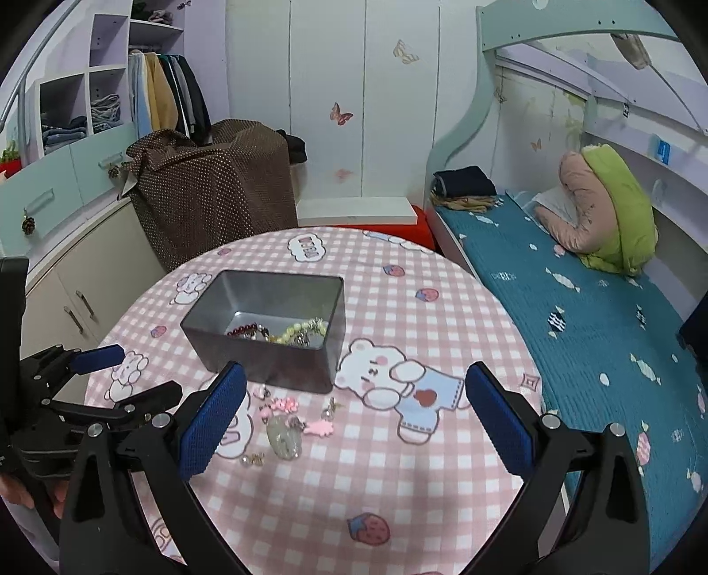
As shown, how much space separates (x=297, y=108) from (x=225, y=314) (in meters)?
1.35

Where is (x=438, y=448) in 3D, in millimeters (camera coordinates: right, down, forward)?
(70, 133, 190)

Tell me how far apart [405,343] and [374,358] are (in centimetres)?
3.9

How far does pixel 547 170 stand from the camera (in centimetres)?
133.2

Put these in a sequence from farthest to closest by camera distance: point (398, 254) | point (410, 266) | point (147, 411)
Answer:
1. point (398, 254)
2. point (410, 266)
3. point (147, 411)

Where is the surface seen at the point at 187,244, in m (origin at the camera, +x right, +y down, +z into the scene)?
(-0.613, -0.159, 0.869)

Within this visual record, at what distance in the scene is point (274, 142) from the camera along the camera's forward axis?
37.98 inches

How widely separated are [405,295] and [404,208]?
1.14m

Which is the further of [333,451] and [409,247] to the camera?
[409,247]

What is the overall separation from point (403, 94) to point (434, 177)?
50.7 cm

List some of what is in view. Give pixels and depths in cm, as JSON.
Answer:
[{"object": "bunk bed", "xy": [571, 305], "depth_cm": 71.3}]

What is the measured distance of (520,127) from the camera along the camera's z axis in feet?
3.95

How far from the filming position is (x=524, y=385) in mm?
228

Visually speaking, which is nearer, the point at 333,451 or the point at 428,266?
the point at 333,451

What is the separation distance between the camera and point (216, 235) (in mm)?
797

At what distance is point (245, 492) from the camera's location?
6.27 inches

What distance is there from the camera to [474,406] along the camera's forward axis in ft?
0.32

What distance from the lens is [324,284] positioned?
275 mm
